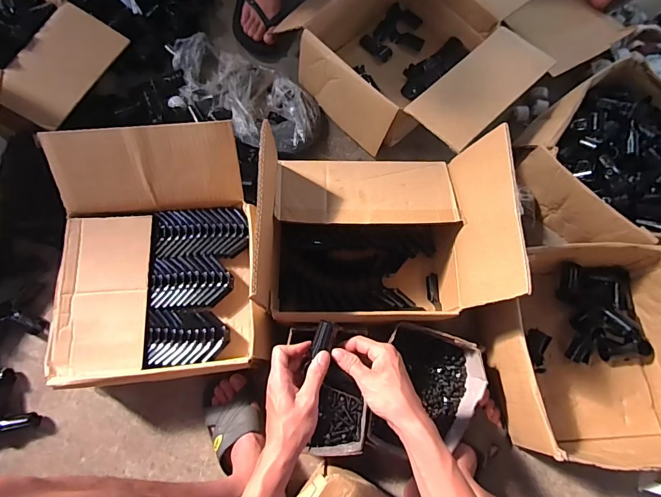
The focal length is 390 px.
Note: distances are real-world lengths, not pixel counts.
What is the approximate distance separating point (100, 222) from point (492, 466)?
2.668 feet

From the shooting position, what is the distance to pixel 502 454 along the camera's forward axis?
2.296 feet

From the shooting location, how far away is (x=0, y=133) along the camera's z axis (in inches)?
31.28

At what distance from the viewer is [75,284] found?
2.135ft

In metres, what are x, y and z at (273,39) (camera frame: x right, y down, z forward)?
(-0.132, -0.486, 0.915)

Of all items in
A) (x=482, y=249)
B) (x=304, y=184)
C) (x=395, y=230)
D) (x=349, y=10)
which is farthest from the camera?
(x=349, y=10)

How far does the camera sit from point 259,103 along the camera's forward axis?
89.5 centimetres

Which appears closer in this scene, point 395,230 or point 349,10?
point 395,230

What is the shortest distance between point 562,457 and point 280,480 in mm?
416

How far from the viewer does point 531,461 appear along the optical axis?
69.8cm

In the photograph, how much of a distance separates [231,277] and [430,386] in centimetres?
40.8

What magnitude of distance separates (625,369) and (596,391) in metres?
0.071

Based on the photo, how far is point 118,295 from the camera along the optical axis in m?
0.647

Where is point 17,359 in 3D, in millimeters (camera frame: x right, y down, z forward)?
(-569, 201, 714)

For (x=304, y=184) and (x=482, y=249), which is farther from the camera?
(x=304, y=184)

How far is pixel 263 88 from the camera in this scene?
89.8 centimetres

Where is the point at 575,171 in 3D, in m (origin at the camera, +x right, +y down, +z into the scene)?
(0.458, -0.144, 0.735)

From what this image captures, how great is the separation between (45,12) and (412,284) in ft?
3.038

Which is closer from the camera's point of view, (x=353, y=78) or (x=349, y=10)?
(x=353, y=78)

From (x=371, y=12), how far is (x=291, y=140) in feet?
1.249

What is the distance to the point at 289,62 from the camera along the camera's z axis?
91.2cm

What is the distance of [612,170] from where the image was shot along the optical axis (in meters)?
0.734

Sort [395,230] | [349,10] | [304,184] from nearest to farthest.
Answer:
[304,184], [395,230], [349,10]
